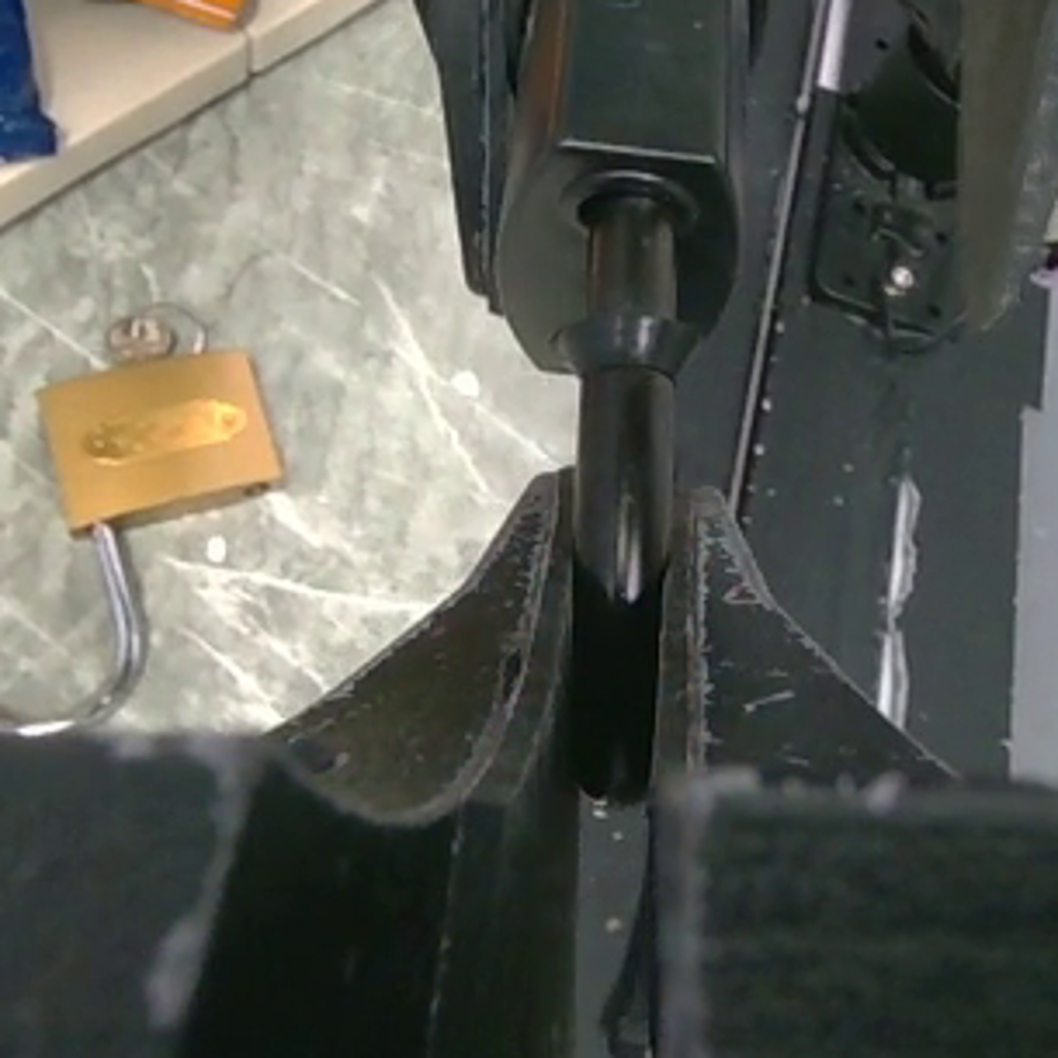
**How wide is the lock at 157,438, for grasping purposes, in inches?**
2.6 in or so.

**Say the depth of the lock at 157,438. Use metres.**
0.436 m from the camera.

